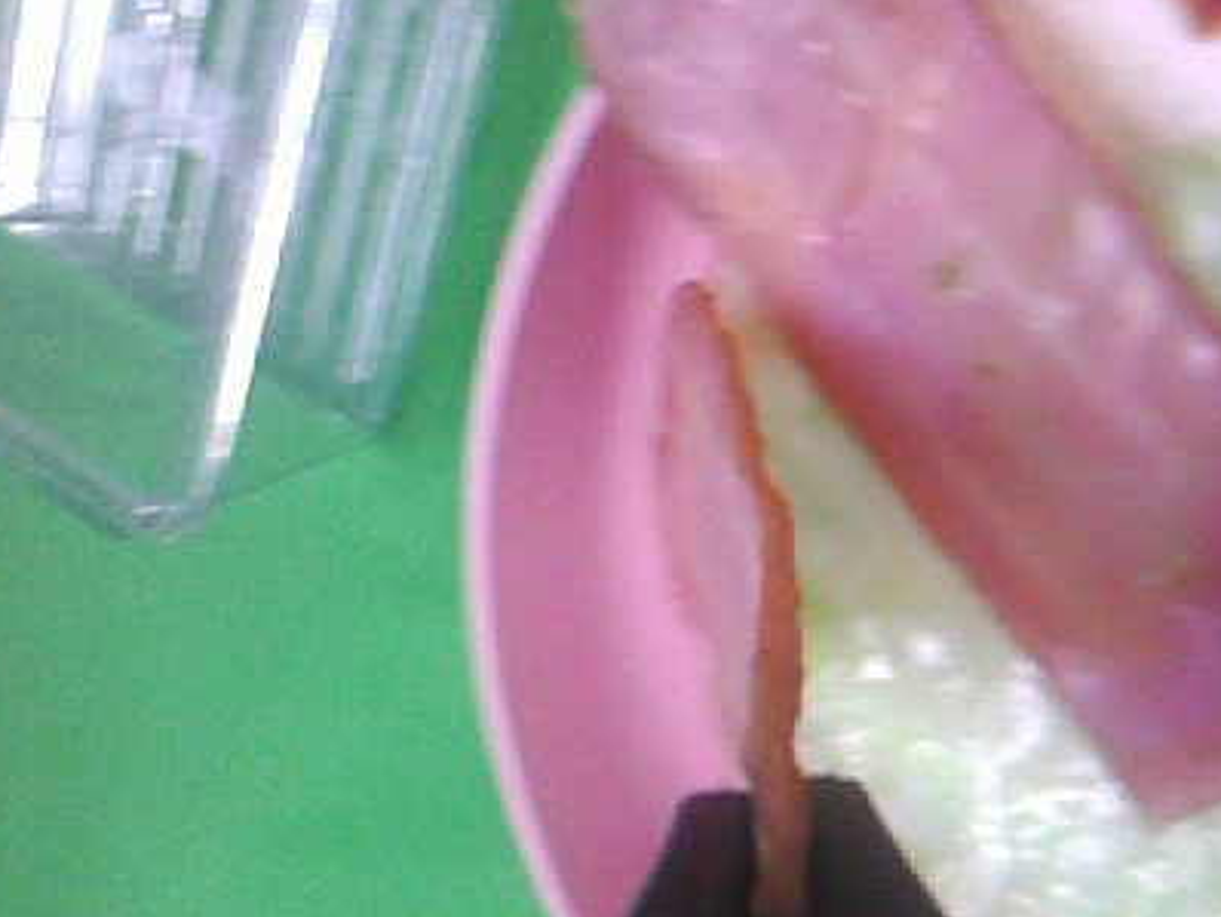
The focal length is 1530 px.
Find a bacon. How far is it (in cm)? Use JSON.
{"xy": [1219, 599], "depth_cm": 16.2}
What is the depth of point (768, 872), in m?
0.103
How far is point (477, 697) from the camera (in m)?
0.265
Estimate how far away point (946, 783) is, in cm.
19.0
